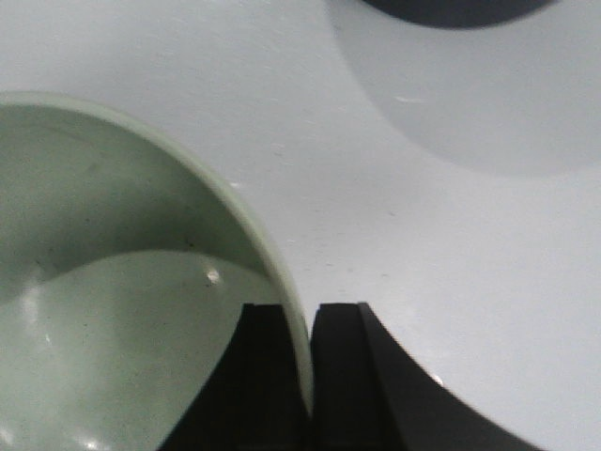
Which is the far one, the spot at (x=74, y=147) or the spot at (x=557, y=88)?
the spot at (x=557, y=88)
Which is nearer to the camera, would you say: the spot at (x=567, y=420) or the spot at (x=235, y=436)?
the spot at (x=235, y=436)
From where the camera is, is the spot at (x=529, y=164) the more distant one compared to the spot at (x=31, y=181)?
yes
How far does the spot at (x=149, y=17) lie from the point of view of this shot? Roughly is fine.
about 23 cm
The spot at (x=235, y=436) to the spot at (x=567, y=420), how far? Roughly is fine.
about 22 cm
